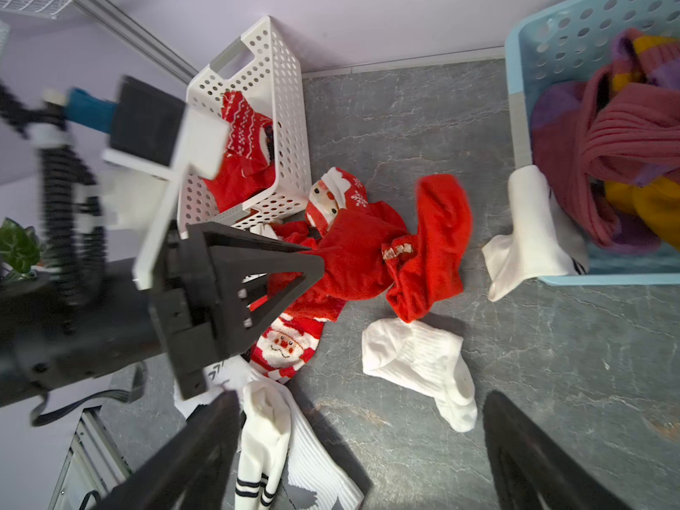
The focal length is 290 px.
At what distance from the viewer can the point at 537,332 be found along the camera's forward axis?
9.74 inches

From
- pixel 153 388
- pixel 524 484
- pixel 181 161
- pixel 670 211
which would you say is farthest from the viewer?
pixel 153 388

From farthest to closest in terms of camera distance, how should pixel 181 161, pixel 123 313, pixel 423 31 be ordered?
1. pixel 423 31
2. pixel 123 313
3. pixel 181 161

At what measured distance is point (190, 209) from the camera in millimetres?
464

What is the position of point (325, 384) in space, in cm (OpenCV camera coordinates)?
(-1.5, 14.7, 35.5)

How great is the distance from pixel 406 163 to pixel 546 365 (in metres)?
0.248

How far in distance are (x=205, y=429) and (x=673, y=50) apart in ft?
1.193

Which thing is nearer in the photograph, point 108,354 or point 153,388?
point 108,354

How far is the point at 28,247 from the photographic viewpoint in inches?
15.80

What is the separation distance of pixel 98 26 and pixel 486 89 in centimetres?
69.1

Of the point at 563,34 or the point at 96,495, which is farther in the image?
the point at 96,495

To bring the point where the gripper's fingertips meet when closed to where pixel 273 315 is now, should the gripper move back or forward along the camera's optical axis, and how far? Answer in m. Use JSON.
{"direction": "forward", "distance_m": 0.075}

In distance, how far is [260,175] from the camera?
0.424 metres

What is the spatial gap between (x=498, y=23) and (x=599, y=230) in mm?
237

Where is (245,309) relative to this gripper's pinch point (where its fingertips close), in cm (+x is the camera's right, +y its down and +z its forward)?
(-5.7, -2.2, 6.1)

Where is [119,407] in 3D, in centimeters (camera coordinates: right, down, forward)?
(-42.9, 27.9, 59.7)

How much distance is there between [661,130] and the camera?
0.546 ft

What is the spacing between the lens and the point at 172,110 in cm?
12.6

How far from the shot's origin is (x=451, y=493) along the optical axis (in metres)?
0.261

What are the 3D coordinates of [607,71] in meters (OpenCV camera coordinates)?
(0.212, -0.135, 0.209)

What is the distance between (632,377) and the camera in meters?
0.209

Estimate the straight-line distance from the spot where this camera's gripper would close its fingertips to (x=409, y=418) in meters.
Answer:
0.235

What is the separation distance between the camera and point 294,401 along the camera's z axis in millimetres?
358

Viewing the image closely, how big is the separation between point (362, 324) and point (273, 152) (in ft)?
0.864

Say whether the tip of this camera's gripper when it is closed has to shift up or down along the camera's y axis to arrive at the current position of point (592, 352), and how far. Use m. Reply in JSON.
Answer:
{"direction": "down", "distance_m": 0.027}

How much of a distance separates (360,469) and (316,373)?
0.106 m

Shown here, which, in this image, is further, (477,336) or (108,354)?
(477,336)
